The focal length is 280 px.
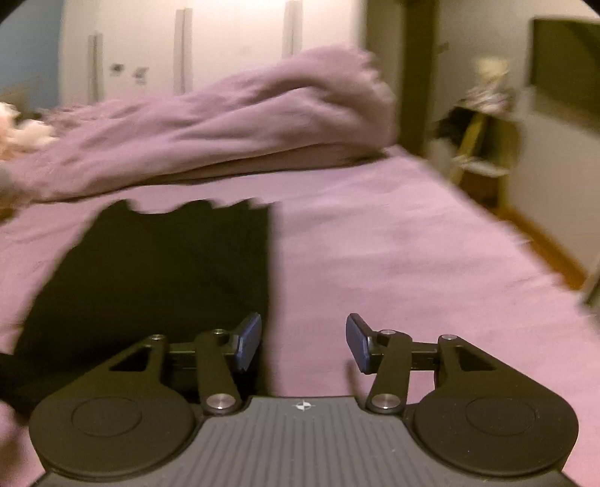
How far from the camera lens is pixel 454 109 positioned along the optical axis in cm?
170.0

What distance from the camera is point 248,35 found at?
150.5 cm

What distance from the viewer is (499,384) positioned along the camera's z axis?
54mm

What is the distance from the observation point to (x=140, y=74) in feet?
4.946

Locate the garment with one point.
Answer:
[158, 270]

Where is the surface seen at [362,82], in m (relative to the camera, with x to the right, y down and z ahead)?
(0.117, -0.343, 0.475)

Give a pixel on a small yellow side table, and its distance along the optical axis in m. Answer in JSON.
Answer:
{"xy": [476, 150], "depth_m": 1.717}

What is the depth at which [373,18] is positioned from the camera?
2.490 m

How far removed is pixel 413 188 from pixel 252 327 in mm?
417

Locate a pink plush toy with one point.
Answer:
(15, 131)

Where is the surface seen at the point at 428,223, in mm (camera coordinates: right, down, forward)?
(161, -39, 335)

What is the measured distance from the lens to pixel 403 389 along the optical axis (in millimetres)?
60

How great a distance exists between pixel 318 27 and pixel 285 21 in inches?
9.31

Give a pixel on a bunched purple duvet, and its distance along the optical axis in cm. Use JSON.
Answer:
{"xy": [210, 124], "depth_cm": 50.3}

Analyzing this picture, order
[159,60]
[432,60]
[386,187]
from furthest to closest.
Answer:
1. [432,60]
2. [159,60]
3. [386,187]

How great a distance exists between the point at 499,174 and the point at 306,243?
74.85 inches

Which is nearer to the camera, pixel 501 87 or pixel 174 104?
pixel 174 104

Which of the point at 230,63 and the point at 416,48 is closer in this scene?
the point at 230,63

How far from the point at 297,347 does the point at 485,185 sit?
2.054 m

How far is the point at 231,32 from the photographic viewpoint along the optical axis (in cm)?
147.3

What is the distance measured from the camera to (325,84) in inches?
18.58
